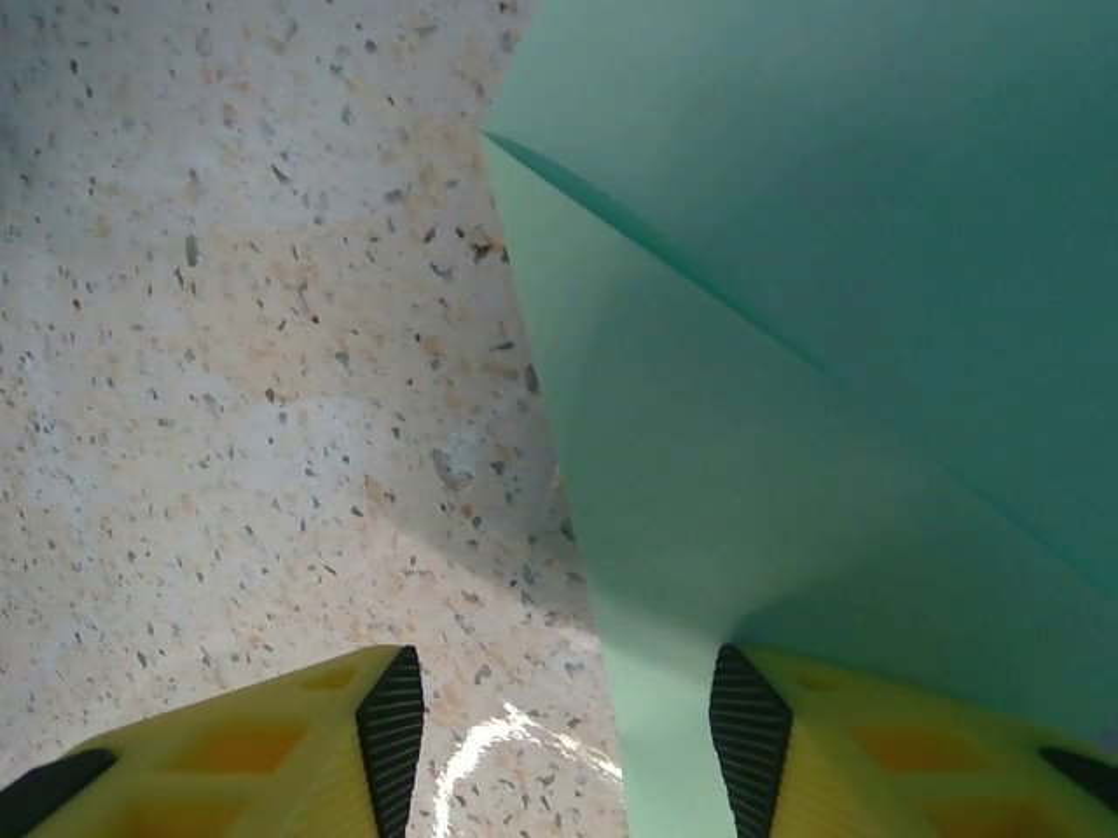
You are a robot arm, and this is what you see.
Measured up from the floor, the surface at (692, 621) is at 0.0 inches.
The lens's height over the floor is 3.2 inches.
